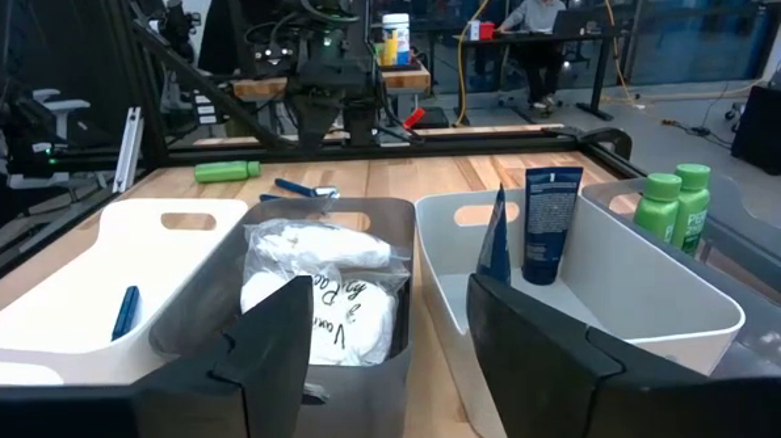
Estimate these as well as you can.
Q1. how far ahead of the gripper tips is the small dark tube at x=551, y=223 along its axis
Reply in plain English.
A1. Measured along the approach axis, the fingertips are short of the small dark tube at x=551, y=223 by 23.5 cm.

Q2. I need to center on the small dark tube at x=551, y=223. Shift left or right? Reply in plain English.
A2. To center on the small dark tube at x=551, y=223, the arm must translate right.

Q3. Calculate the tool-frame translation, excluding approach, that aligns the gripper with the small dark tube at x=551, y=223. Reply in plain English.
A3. Aligning the claw with the small dark tube at x=551, y=223 in the gripper's own frame takes 14.9 cm to the right and 6.6 cm down.

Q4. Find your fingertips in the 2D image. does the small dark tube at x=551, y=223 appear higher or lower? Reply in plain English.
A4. The small dark tube at x=551, y=223 is higher in the 2D image.

